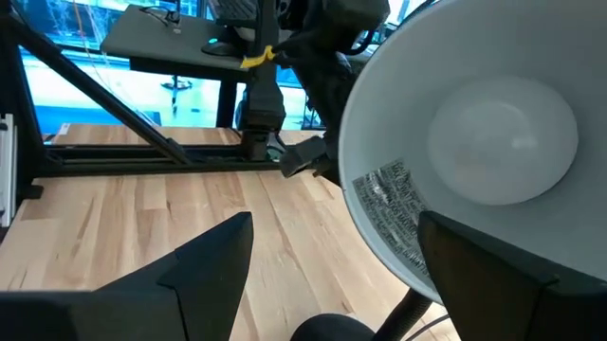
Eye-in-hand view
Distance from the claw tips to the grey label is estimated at 0.076 m.
